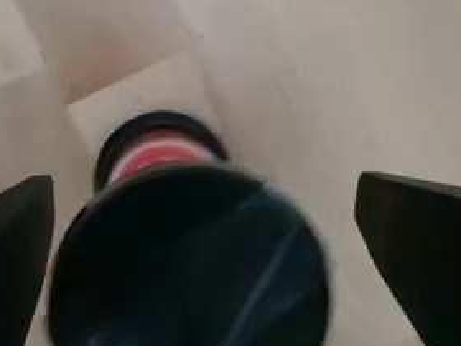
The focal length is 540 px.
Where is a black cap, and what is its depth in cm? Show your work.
Location: (190, 284)
Edges: (53, 285), (326, 285)
Size in pixels = 326 - 53 = 273 px
True size ~ 4.2 cm
Distance = focal length * true size / size in pixels = 540 * 4.2 / 273 = 8.3 cm
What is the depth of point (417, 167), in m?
0.19
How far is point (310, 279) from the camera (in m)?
0.08
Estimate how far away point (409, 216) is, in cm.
8.9
